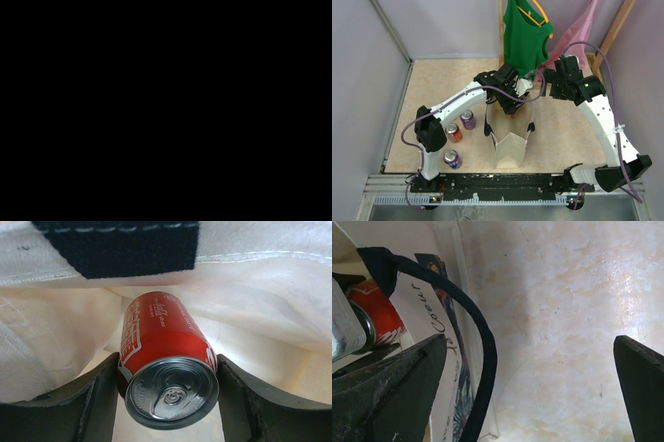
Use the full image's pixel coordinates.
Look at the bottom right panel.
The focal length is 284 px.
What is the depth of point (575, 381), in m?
0.419
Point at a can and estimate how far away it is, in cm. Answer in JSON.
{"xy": [375, 314], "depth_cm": 23.3}
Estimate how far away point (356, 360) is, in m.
0.201
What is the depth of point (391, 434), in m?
0.092
